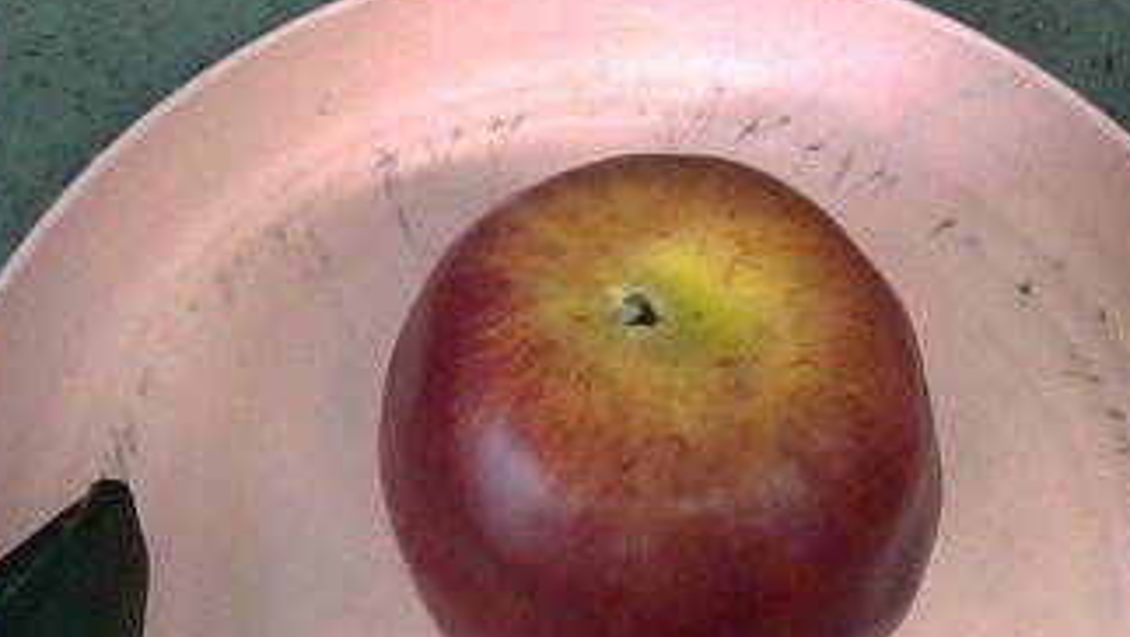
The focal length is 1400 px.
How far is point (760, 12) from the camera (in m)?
0.26
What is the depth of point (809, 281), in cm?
17.7
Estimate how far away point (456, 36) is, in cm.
26.1
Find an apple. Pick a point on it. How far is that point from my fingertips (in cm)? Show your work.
Where the fingertips would meet: at (687, 541), depth ~ 10.2 cm
Apple: at (662, 453), depth ~ 16.4 cm
Ahead = object depth - fingertip depth = 16.4 - 10.2 = 6.2 cm
Right of the fingertips ~ 0.3 cm
Down from the fingertips ~ 0.3 cm
Total distance = sqrt(ahead**2 + right**2 + down**2) = sqrt(6.2**2 + 0.3**2 + 0.3**2) = 6.2 cm
